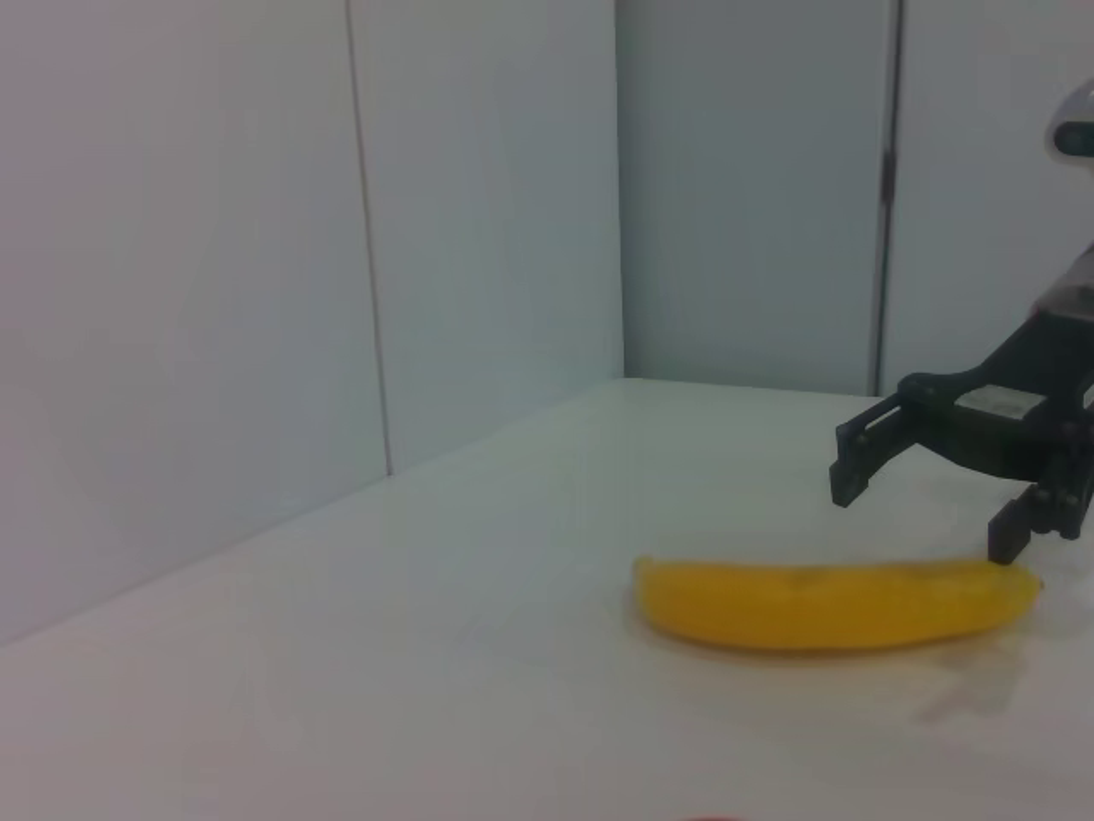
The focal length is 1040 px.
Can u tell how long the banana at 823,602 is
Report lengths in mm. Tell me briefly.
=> From one end to the other, the banana at 823,602 is roughly 181 millimeters.
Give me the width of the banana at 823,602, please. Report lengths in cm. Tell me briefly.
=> To fit around the banana at 823,602, the fingers should spread 4 centimeters.
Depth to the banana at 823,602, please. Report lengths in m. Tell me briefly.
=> From where the picture was taken, the banana at 823,602 is about 0.46 meters away.
